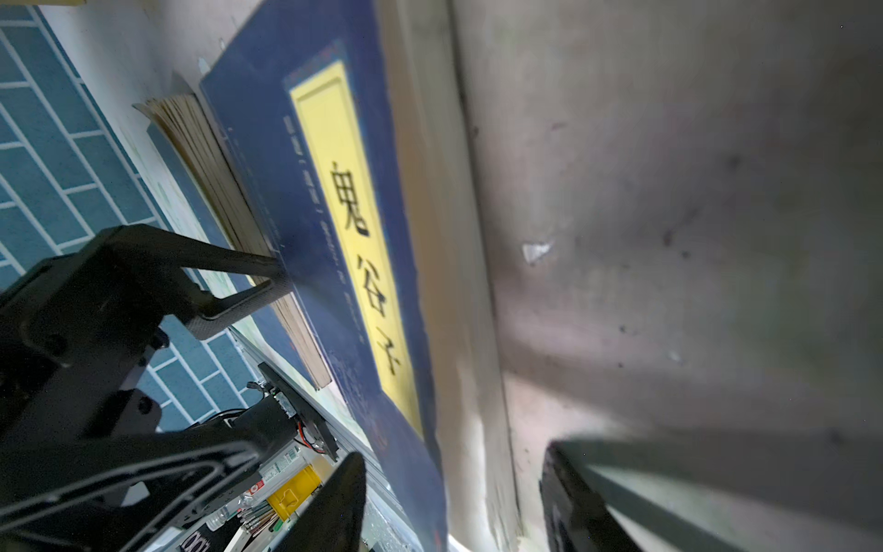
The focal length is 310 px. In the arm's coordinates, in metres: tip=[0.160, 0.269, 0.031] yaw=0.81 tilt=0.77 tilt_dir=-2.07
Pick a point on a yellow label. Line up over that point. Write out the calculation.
Yellow label: at (337, 152)
Where the gripper would land: (445, 467)
Error right in the image: about -0.030 m
Error up in the image: about 0.079 m
Image right, in the arm's axes = (cos(yaw), sin(yaw)) = (cos(0.81), sin(0.81)) = (0.689, 0.724)
Image up, in the arm's axes = (-sin(yaw), cos(yaw)) = (-0.724, 0.689)
Move = error right * image right + error up * image up = -0.030 * (0.689, 0.724) + 0.079 * (-0.724, 0.689) = (-0.078, 0.033) m
New position = tip + move = (0.160, 0.269) + (-0.078, 0.033) = (0.082, 0.302) m
Length of the move = sqrt((-0.078)^2 + 0.033^2) = 0.085 m
Lined up before moving (within 0.02 m)? 0.085 >= 0.02, so no
